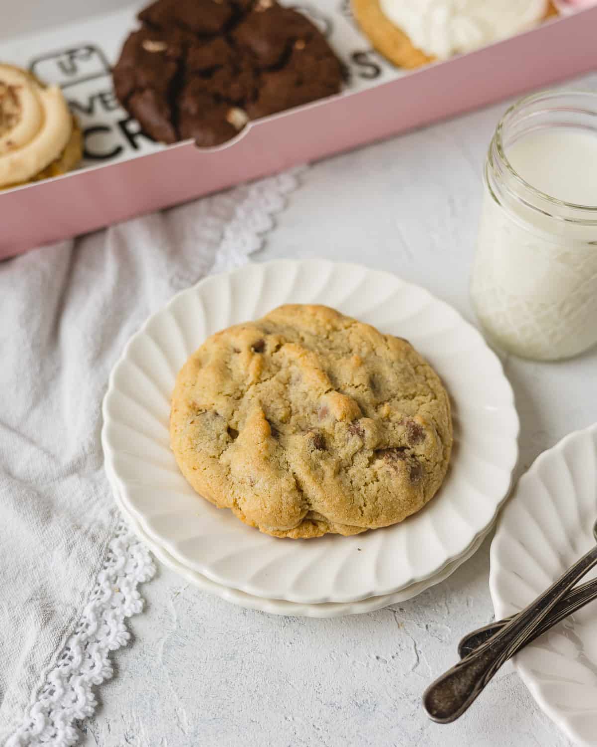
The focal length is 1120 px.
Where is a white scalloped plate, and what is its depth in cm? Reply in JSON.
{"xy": [329, 553], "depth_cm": 42.0}
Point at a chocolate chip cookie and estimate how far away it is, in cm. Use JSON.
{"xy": [311, 424], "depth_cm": 43.3}
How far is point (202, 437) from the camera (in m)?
0.430
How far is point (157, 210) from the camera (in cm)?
55.9
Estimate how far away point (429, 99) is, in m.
0.572
